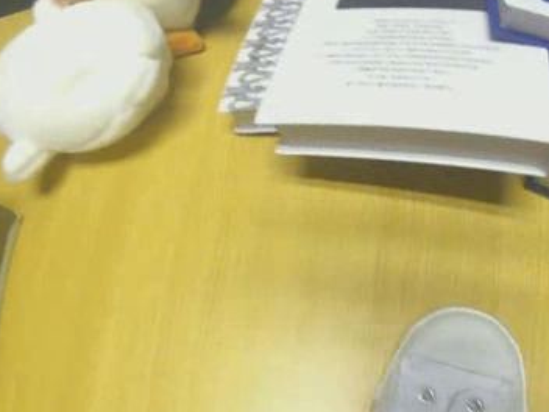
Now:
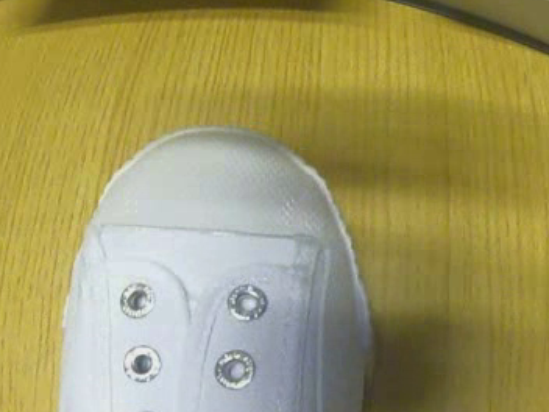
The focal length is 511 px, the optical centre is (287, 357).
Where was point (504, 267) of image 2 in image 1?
out of view
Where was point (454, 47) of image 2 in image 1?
out of view
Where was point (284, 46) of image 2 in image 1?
[478, 232]
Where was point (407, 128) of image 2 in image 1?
[546, 296]
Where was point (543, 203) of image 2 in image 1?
out of view
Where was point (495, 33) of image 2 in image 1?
out of view
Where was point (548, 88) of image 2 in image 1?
out of view
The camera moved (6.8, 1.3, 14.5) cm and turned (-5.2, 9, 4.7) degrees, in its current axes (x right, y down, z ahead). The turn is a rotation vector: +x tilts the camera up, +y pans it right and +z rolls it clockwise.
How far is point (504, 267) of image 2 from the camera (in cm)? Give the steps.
Match in image 1: out of view, so can't triangulate
Depth by eye ≈ 16.7 cm
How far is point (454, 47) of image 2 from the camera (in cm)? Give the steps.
Match in image 1: out of view, so can't triangulate
Depth by eye ≈ 17.0 cm
